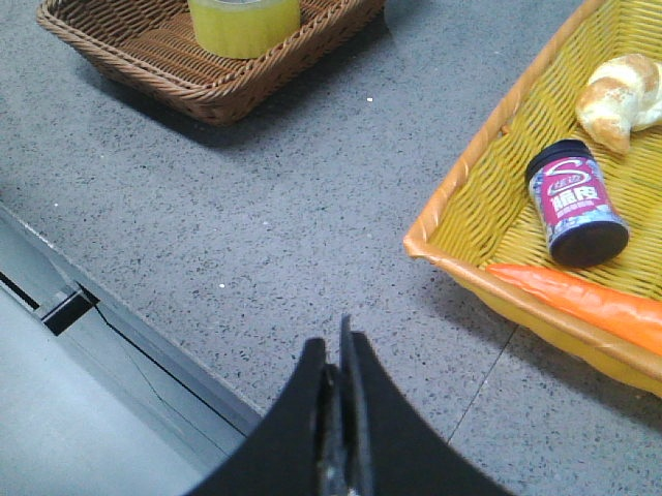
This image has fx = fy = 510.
What's the z-distance of the small dark bottle from the camera? Round it. Answer: 12 inches
Say how far the carrot located at (628, 315) is from the yellow basket located at (479, 221). Round it. Answer: 4 inches
depth from camera for the carrot
Round it. Answer: 11 inches
Determine the distance from the brown wicker basket located at (139, 41) to the small dark bottle located at (587, 233). Round it. Answer: 19 inches
Work out how far the brown wicker basket located at (139, 41) is from the camera's viewpoint. Round it. Answer: 21 inches
